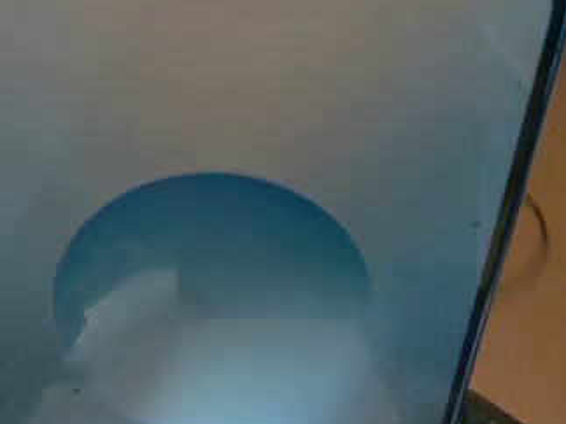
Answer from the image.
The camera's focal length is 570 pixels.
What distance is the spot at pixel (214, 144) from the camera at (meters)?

0.066 m.

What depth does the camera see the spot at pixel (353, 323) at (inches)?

3.1 in.

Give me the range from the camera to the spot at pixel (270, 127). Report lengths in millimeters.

65 mm.

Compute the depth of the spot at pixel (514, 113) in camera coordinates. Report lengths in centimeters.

6.7 cm.

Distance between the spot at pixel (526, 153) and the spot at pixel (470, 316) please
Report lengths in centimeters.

2.4 cm.

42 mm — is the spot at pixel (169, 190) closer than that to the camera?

No.

